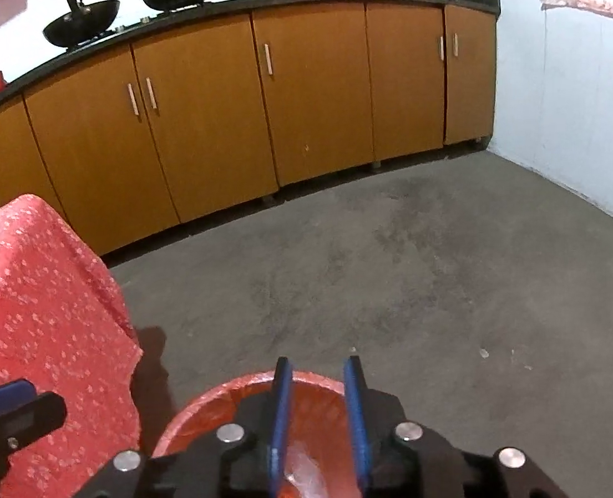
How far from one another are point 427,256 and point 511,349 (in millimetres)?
377

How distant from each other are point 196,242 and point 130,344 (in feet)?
2.00

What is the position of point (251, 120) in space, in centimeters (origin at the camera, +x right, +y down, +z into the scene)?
(-18.6, -43.4, 107.6)

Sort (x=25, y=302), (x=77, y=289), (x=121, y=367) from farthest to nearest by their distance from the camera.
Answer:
(x=121, y=367), (x=77, y=289), (x=25, y=302)

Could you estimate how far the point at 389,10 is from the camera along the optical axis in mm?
1018

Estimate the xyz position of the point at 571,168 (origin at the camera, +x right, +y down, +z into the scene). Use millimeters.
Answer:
(1155, -395, 1139)

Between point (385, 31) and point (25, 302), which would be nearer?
point (25, 302)

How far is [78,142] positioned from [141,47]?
1.140ft

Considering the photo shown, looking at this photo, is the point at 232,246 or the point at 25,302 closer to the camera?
the point at 25,302

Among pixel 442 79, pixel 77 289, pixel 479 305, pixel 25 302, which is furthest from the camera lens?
pixel 442 79

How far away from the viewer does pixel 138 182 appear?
101.8 centimetres

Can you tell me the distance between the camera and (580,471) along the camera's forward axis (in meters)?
0.37

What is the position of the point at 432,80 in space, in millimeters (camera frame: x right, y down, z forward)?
(517, -723, 1243)

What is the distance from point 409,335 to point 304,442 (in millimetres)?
391

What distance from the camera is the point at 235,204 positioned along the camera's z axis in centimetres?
121.8

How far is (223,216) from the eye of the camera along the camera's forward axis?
50.63 inches

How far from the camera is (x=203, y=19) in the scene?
0.84 metres

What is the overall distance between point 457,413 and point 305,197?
0.96 meters

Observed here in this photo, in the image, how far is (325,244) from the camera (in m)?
1.05

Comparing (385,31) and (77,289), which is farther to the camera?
(385,31)

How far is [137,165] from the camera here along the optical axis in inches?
38.97

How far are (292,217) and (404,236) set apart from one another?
1.318 feet

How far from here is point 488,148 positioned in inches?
62.28
